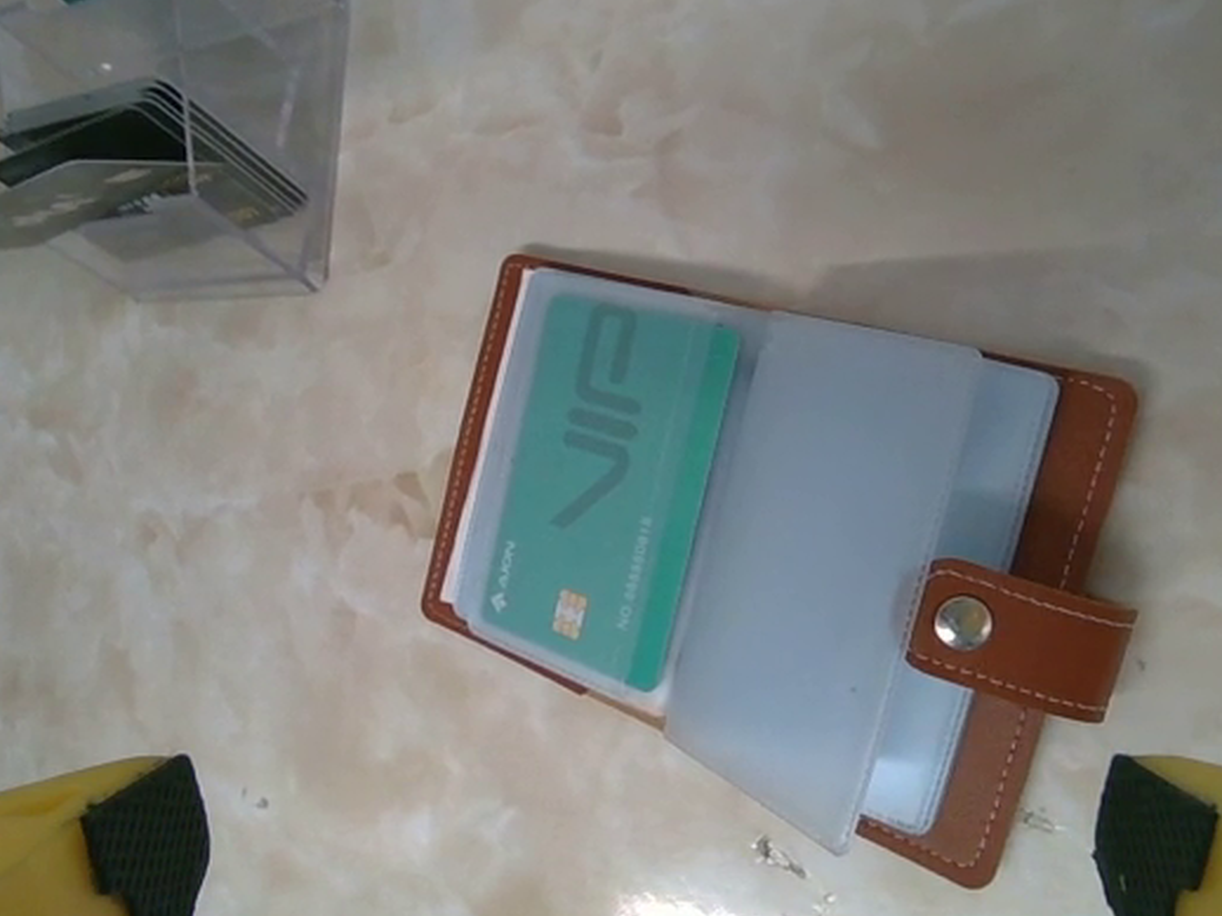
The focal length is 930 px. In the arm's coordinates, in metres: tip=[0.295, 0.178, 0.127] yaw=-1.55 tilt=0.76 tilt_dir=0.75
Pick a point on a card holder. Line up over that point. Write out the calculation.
Card holder: at (1048, 660)
Going straight down, the gripper lands at: (915, 678)
Gap right in the picture ≈ 0.023 m
Gap up in the picture ≈ 0.005 m
Picture right, in the arm's axes = (cos(yaw), sin(yaw)) = (cos(-1.55), sin(-1.55)) = (0.021, -1.000)
Picture up, in the arm's axes = (-sin(yaw), cos(yaw)) = (1.000, 0.021)
Move = gap right × picture right + gap up × picture up = 0.023 × (0.021, -1.000) + 0.005 × (1.000, 0.021) = (0.005, -0.023) m
New position = tip + move = (0.295, 0.178) + (0.005, -0.023) = (0.300, 0.155) m
Length of the move = √(0.005² + (-0.023)²) = 0.024 m
Lined up before the move (within 0.02 m)? 0.024 ≥ 0.02, so no
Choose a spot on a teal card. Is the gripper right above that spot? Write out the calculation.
Teal card: at (618, 432)
Going straight down, the gripper lands at: (915, 678)
Gap right in the picture ≈ -0.072 m
Gap up in the picture ≈ 0.052 m
Picture right, in the arm's axes = (cos(yaw), sin(yaw)) = (cos(-1.55), sin(-1.55)) = (0.021, -1.000)
Picture up, in the arm's axes = (-sin(yaw), cos(yaw)) = (1.000, 0.021)
Move = gap right × picture right + gap up × picture up = -0.072 × (0.021, -1.000) + 0.052 × (1.000, 0.021) = (0.050, 0.073) m
New position = tip + move = (0.295, 0.178) + (0.050, 0.073) = (0.345, 0.251) m
Length of the move = √(0.050² + 0.073²) = 0.088 m
Lined up (within 0.02 m)? 0.088 ≥ 0.02, so no
